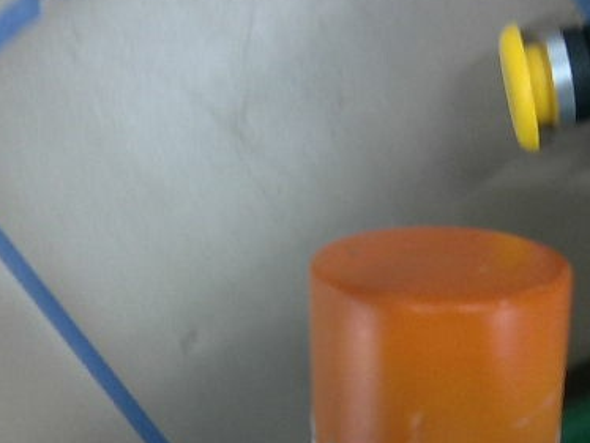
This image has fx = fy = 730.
**What distance separates the orange cylinder seen at x=437, y=437 from the camera (cm)? No need to be exact.**
11 centimeters from the camera.

**Work out how far the spot at pixel x=205, y=388 is from the camera's viewpoint. Answer in cm. No need to be exact.**
31 centimeters, roughly.

**Say the depth of the spot at pixel x=174, y=161. Answer in cm. No need to be exact.**
Around 28 centimeters.

**Is it the case that the spot at pixel x=175, y=289 is closer to the camera than the spot at pixel x=524, y=63?**
No.

